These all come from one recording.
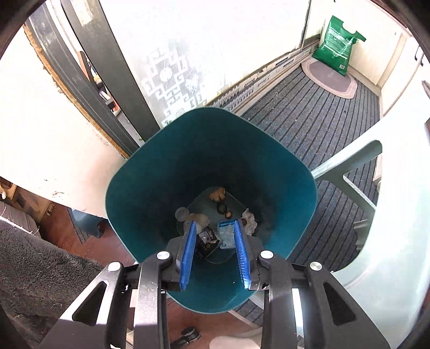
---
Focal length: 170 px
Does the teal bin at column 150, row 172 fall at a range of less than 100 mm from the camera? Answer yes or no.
no
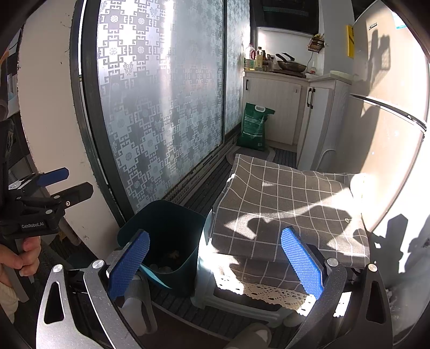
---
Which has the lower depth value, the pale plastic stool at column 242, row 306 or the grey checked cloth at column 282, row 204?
The grey checked cloth is closer.
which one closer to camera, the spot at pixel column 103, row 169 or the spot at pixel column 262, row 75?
The spot at pixel column 103, row 169 is the nearer one.
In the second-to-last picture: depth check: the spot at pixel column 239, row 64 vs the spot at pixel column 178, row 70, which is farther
The spot at pixel column 239, row 64 is further.
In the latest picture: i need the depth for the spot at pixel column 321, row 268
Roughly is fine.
Roughly 62 mm from the viewpoint.
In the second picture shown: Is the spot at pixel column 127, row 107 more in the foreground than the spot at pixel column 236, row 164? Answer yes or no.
no
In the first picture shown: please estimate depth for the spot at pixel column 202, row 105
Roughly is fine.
Close to 405 mm.
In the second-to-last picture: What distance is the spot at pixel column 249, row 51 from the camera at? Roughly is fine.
Somewhere near 368 mm.
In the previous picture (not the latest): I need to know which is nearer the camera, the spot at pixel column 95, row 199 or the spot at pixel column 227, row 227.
The spot at pixel column 95, row 199 sits closer.
